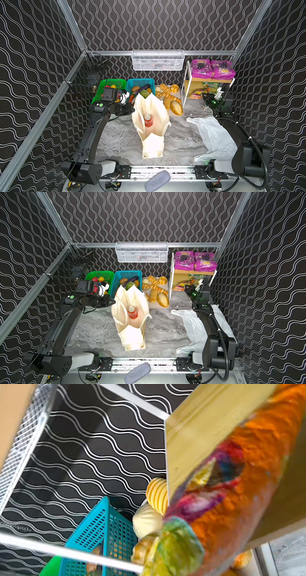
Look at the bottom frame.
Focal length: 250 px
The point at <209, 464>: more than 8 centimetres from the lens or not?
yes

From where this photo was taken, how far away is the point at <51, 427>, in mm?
About 470 millimetres.

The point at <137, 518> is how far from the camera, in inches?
Roughly 22.0 inches from the viewpoint.

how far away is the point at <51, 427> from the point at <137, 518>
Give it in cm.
It's about 24.8 centimetres.

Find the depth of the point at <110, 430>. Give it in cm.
Estimated at 47.9 centimetres.

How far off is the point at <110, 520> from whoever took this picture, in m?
Approximately 0.578 metres.

